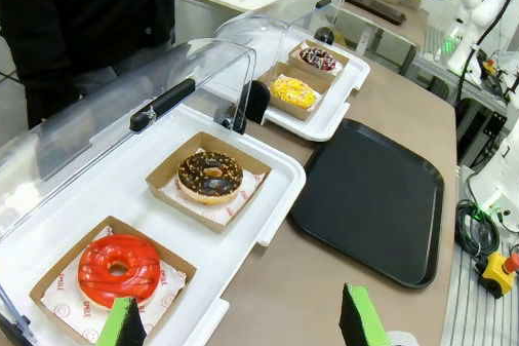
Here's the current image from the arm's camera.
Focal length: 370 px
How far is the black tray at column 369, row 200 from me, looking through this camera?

Roughly 599 mm.

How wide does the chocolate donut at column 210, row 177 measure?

Roughly 93 mm.

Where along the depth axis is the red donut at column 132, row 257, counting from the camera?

Roughly 400 mm.

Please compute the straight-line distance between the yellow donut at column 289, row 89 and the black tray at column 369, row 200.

Roughly 283 mm.

